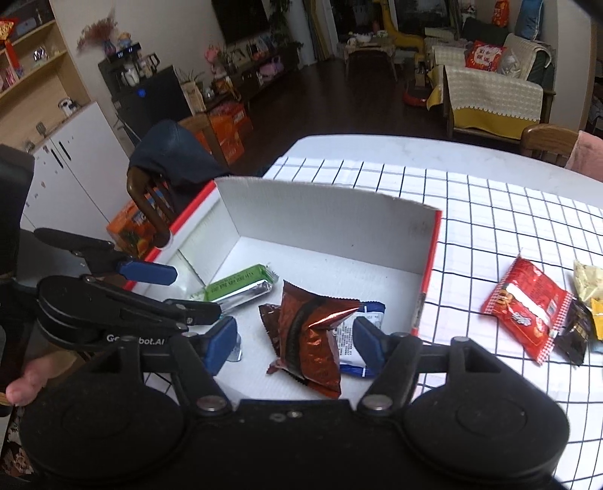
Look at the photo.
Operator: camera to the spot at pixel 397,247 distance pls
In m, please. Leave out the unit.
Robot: 0.297
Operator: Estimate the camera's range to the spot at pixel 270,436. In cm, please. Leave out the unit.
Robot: 4.8
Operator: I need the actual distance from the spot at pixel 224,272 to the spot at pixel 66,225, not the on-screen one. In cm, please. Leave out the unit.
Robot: 159.3
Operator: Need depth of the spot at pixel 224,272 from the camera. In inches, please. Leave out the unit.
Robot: 15.2
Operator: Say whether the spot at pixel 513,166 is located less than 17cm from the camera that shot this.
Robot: No
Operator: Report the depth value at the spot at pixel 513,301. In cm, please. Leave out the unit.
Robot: 23.2
